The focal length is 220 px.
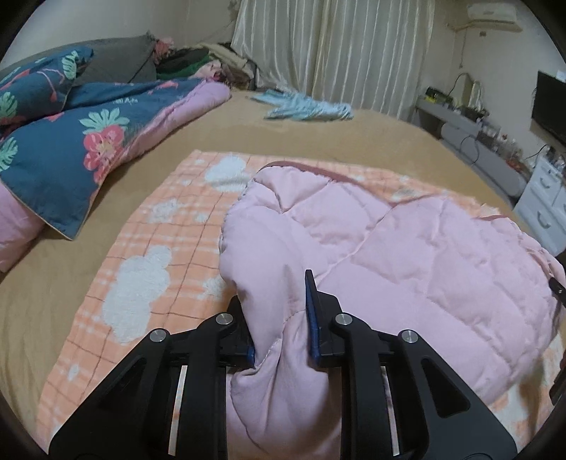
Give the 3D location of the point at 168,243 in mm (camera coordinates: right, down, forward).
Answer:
(-164, 26, 283)

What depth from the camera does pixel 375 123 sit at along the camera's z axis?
3.284ft

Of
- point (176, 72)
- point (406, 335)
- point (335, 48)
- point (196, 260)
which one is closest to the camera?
point (406, 335)

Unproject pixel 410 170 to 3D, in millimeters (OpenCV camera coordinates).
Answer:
(394, -171, 574)

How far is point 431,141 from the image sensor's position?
0.998 meters

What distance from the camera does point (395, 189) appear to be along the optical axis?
1.436 feet

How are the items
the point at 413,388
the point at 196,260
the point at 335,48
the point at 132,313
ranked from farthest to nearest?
the point at 335,48 > the point at 196,260 > the point at 132,313 > the point at 413,388

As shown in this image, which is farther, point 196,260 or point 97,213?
point 97,213

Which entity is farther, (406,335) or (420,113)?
(420,113)

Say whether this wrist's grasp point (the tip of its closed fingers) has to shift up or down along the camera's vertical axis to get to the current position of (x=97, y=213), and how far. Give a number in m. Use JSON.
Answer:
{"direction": "up", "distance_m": 0.059}

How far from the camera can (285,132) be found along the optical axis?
26.30 inches

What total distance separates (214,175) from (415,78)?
276.1cm

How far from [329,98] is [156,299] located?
8.425 ft

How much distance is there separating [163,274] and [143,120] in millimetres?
438

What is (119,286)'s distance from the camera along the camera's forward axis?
0.219 metres

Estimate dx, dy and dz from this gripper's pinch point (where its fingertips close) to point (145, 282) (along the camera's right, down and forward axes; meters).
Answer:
(-0.174, 0.037, 0.101)

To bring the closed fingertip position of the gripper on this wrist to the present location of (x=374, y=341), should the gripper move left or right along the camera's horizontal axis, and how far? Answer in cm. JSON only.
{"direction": "right", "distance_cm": 3.2}

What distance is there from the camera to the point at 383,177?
468 mm

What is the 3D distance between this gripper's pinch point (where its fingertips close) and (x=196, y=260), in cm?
17.7

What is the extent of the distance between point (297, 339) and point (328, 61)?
8.542 feet

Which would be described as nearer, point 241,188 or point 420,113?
point 241,188

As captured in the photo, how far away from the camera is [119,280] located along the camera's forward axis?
0.741ft

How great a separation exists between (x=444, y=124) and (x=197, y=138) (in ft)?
7.524

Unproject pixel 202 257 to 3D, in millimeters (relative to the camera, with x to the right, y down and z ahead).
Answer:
(-106, 42, 273)

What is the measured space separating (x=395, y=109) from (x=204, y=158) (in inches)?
102.29

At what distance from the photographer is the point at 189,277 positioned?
0.246 m

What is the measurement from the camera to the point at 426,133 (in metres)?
1.166
